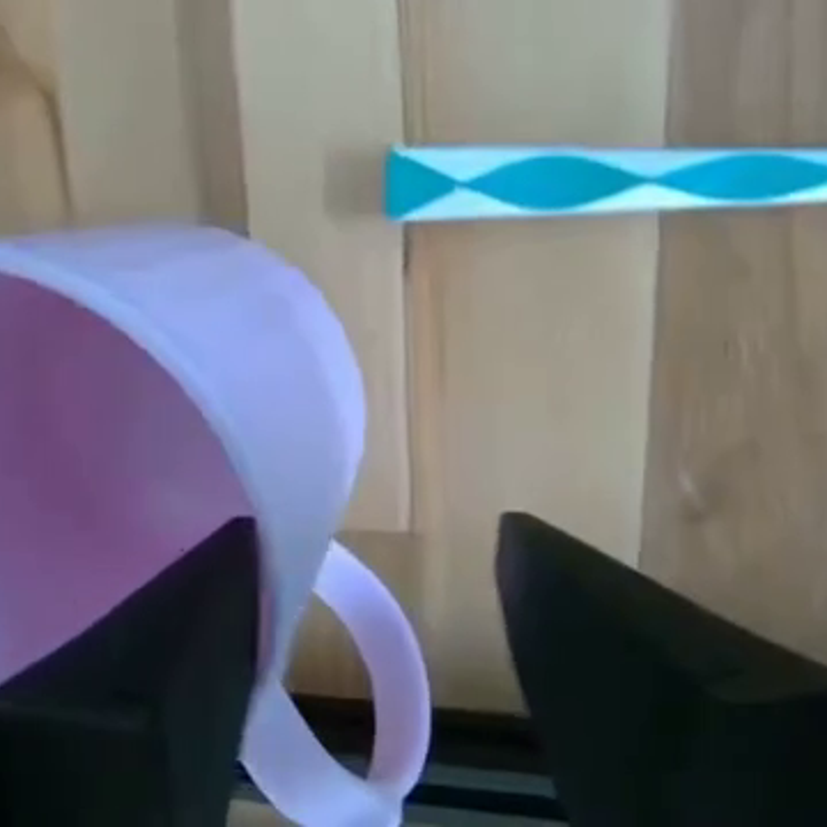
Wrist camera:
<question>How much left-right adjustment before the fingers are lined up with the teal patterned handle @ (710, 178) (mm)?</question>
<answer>right 67 millimeters</answer>
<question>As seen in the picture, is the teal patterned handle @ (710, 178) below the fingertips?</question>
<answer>no</answer>
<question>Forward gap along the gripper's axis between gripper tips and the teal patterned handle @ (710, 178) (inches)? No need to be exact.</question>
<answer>2 inches</answer>
